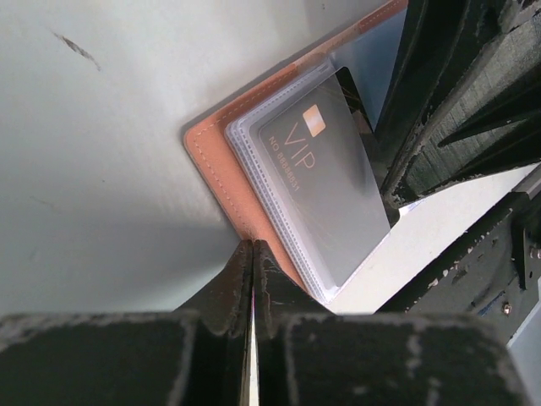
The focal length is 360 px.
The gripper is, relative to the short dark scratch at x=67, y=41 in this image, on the right.
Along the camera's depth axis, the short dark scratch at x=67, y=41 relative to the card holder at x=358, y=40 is closer.
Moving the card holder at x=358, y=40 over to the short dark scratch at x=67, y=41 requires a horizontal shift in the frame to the left.
